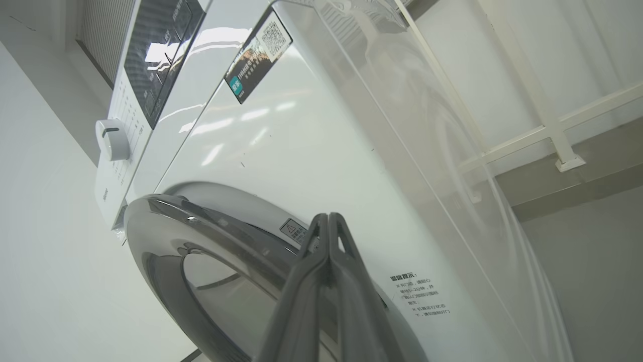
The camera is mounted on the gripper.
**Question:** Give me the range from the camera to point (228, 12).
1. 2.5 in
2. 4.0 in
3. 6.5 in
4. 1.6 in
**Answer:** 3

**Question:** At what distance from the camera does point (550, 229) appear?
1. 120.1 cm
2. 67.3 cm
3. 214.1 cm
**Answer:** 2

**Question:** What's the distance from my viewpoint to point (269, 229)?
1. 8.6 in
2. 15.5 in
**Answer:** 1

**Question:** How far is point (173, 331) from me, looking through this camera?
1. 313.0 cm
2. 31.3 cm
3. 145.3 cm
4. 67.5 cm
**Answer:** 3

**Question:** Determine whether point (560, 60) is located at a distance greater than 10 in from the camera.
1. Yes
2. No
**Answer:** 1

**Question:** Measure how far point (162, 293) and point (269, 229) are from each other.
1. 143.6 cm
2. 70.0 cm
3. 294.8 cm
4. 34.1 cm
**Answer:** 4

